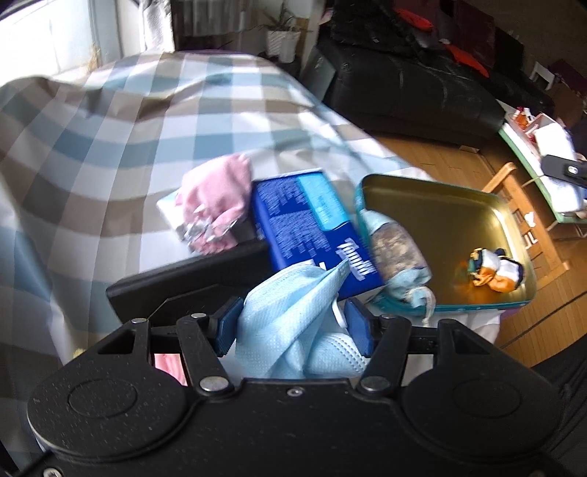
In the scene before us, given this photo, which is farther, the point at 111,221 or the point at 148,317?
the point at 111,221

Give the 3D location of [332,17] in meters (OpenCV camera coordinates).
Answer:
(0.151, -0.914, 0.849)

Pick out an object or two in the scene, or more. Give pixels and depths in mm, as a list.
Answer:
- blue tissue pack (301, 224): 268 mm
- crumpled blue face mask (294, 312): 124 mm
- drawstring sachet (398, 257): 293 mm
- pink pouch (217, 195): 258 mm
- tin (440, 198): 405 mm

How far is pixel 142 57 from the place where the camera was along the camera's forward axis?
1.641 ft

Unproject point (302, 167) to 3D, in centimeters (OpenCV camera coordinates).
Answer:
(0.9, -10.5, 39.7)

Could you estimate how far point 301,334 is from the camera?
0.121 metres

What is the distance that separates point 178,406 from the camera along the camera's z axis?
0.159 ft

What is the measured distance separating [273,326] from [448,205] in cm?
39.6

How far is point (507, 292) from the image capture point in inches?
12.03

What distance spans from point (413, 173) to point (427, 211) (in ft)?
0.319

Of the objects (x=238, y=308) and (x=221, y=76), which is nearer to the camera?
(x=238, y=308)

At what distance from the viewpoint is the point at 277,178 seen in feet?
0.981

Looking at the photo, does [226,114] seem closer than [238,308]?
No

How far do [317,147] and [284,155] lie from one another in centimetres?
5.7

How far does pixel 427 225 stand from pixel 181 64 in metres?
0.627

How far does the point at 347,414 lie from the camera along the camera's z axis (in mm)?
50

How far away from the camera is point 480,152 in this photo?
1.303 m

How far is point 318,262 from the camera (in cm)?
24.9
